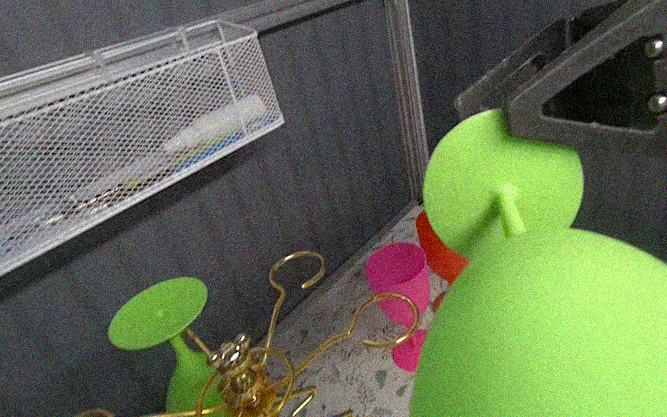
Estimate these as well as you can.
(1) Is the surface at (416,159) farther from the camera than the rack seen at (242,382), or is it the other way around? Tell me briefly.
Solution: The surface at (416,159) is the more distant one.
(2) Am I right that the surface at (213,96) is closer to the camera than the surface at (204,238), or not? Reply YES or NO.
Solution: YES
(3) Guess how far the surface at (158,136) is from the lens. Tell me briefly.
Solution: Its depth is about 0.526 m.
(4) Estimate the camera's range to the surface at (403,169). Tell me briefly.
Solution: 1.001 m, roughly.
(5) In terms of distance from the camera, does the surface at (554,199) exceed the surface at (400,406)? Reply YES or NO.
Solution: NO
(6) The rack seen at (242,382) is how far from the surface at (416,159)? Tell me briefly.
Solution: I'd say 0.765 m.
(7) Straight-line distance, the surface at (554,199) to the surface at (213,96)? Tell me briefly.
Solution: About 0.424 m, straight-line.
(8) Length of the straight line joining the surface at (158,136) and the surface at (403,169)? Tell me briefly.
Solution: It's about 0.593 m.
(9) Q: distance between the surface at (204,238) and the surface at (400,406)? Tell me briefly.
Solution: Estimated: 0.364 m.
